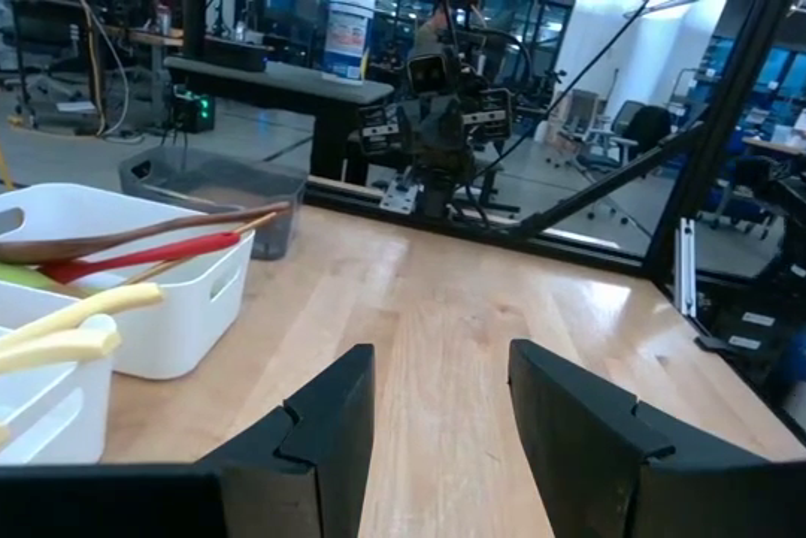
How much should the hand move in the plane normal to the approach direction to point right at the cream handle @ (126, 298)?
163 mm to the left, 51 mm down.
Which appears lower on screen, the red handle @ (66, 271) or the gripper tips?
The gripper tips.
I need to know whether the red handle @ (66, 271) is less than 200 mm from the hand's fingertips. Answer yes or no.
No.
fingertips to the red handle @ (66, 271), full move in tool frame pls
270 mm to the left, 72 mm down, 259 mm forward.
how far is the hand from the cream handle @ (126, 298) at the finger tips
232 mm.
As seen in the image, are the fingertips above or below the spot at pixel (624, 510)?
Above.
